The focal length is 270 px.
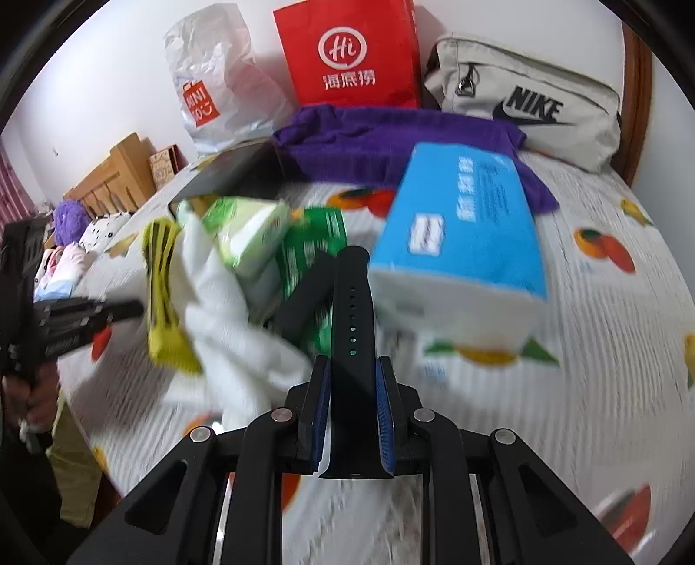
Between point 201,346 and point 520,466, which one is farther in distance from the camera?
point 201,346

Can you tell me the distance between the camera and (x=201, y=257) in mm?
140

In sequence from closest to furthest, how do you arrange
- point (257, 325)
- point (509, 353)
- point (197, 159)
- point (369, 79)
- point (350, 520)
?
point (350, 520) → point (509, 353) → point (257, 325) → point (369, 79) → point (197, 159)

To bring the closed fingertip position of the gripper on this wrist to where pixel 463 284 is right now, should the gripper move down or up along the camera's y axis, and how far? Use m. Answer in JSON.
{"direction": "up", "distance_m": 0.041}

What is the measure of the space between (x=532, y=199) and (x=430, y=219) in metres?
0.156

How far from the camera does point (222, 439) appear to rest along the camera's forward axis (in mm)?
68

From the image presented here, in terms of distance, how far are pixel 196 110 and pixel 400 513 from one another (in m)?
0.635

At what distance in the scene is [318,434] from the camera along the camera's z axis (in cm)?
7.3

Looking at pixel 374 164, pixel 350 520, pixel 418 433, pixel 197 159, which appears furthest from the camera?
pixel 197 159

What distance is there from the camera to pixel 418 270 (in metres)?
0.113

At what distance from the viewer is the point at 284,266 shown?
17.2cm

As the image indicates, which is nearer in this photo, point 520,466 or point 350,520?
point 520,466

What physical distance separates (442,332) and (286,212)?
12.0 cm

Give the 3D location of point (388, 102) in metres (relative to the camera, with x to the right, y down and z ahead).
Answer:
(0.060, -0.336, 0.375)

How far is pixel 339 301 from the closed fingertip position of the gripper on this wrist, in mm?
37

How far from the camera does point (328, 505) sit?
4.04 inches

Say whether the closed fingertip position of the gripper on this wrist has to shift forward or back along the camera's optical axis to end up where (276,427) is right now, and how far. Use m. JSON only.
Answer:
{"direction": "back", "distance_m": 0.060}

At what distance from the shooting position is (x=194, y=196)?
0.198 metres

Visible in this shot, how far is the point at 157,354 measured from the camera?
0.109 meters

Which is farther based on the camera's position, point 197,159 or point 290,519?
point 197,159

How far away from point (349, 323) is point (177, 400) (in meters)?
0.134

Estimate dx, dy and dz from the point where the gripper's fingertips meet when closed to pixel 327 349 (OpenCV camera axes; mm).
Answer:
(-16, -6, 22)

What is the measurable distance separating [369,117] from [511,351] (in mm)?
414

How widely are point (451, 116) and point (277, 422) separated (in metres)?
0.440

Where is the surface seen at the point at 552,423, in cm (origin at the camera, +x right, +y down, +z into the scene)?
(11.1, 7.1, 10.5)

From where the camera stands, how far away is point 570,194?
23.1cm

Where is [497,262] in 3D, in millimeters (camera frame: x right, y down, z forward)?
(65, -15, 109)
